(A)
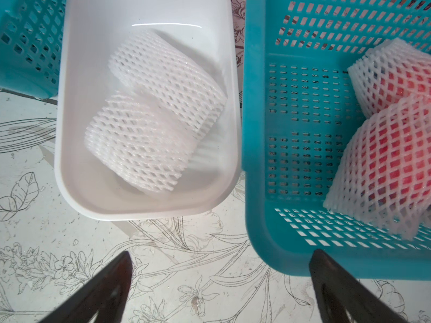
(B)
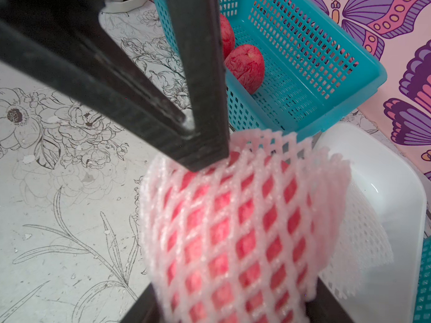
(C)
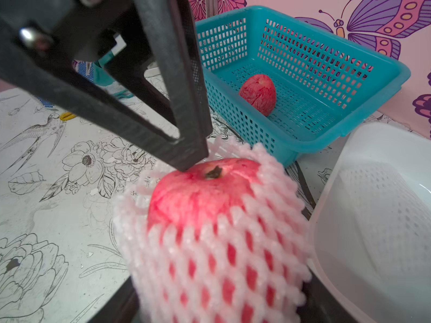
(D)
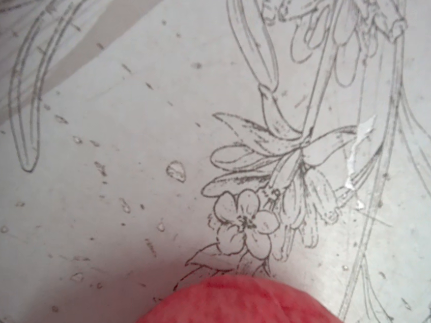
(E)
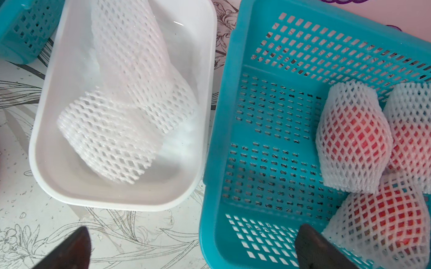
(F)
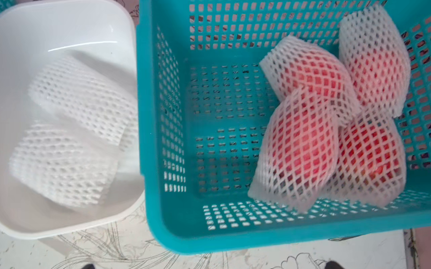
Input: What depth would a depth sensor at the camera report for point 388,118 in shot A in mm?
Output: 175
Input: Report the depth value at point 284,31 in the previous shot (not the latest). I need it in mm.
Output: 254
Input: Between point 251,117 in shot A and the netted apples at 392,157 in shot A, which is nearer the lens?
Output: point 251,117 in shot A
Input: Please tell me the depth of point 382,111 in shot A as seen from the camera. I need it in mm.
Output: 183
